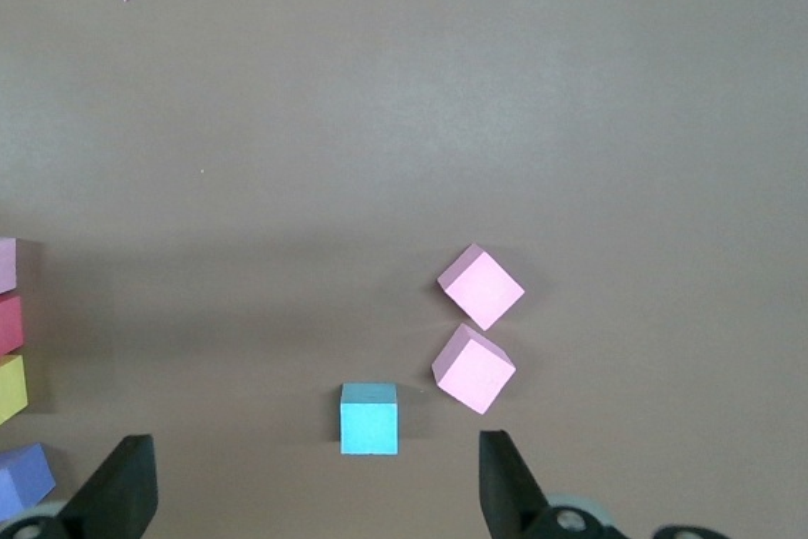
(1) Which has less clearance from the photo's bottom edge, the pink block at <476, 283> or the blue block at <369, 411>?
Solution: the blue block
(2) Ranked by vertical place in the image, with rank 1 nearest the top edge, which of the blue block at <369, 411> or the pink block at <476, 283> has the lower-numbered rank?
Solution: the pink block
